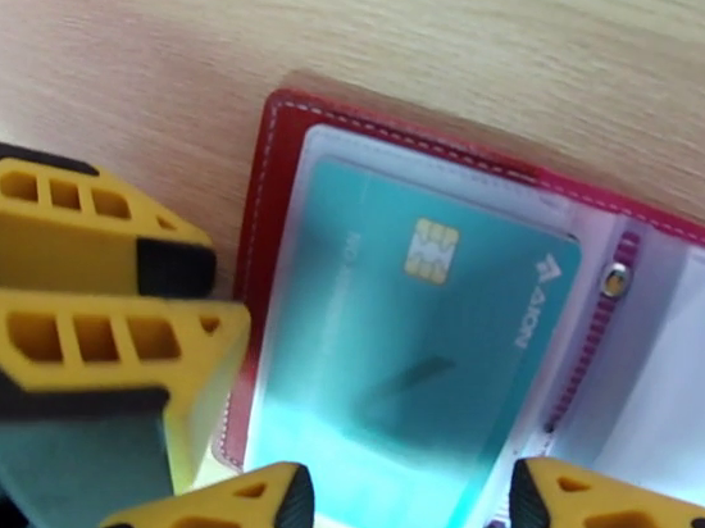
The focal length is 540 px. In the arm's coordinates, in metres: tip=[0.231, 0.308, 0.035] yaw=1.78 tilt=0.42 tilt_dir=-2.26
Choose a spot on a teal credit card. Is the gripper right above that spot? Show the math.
Teal credit card: pixel (417, 308)
Going straight down, the gripper lands at: (441, 433)
Error right in the picture: about -0.005 m
Error up in the picture: about 0.029 m
Picture right, in the arm's axes = (cos(yaw), sin(yaw)) = (cos(1.78), sin(1.78)) = (-0.208, 0.978)
Picture up, in the arm's axes = (-sin(yaw), cos(yaw)) = (-0.978, -0.208)
Move = error right * picture right + error up * picture up = -0.005 * (-0.208, 0.978) + 0.029 * (-0.978, -0.208) = (-0.027, -0.011) m
New position = tip + move = (0.231, 0.308) + (-0.027, -0.011) = (0.204, 0.297) m
Length of the move = sqrt((-0.027)^2 + (-0.011)^2) = 0.029 m
Lined up (within 0.02 m)? 0.029 >= 0.02, so no
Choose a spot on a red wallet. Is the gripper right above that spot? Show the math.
Red wallet: pixel (292, 113)
Going straight down, the gripper lands at: (441, 433)
Error right in the picture: about -0.035 m
Error up in the picture: about 0.068 m
Picture right, in the arm's axes = (cos(yaw), sin(yaw)) = (cos(1.78), sin(1.78)) = (-0.208, 0.978)
Picture up, in the arm's axes = (-sin(yaw), cos(yaw)) = (-0.978, -0.208)
Move = error right * picture right + error up * picture up = -0.035 * (-0.208, 0.978) + 0.068 * (-0.978, -0.208) = (-0.059, -0.048) m
New position = tip + move = (0.231, 0.308) + (-0.059, -0.048) = (0.172, 0.260) m
Length of the move = sqrt((-0.059)^2 + (-0.048)^2) = 0.076 m
Lined up (within 0.02 m)? 0.076 >= 0.02, so no
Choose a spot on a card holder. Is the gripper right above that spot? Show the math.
Card holder: pixel (695, 369)
Going straight down, the gripper lands at: (441, 433)
Error right in the picture: about 0.054 m
Error up in the picture: about 0.015 m
Picture right, in the arm's axes = (cos(yaw), sin(yaw)) = (cos(1.78), sin(1.78)) = (-0.208, 0.978)
Picture up, in the arm's axes = (-sin(yaw), cos(yaw)) = (-0.978, -0.208)
Move = error right * picture right + error up * picture up = 0.054 * (-0.208, 0.978) + 0.015 * (-0.978, -0.208) = (-0.026, 0.050) m
New position = tip + move = (0.231, 0.308) + (-0.026, 0.050) = (0.205, 0.358) m
Length of the move = sqrt((-0.026)^2 + 0.050^2) = 0.056 m
Lined up (within 0.02 m)? 0.056 >= 0.02, so no
